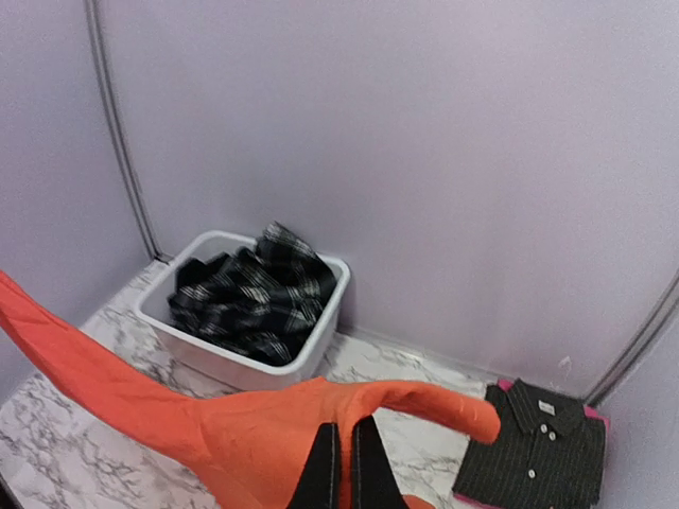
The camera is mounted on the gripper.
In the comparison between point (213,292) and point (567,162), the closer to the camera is point (567,162).
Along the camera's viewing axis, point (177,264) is 70.2 cm out.
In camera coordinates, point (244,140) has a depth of 64.5 cm.
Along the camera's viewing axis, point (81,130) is 70.4 cm out.
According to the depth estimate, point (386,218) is 60.2 cm from the camera.
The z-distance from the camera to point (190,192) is 79.9 cm.
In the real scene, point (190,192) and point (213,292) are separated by 27.1 cm, point to point.
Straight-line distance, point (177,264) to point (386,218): 42.5 cm.
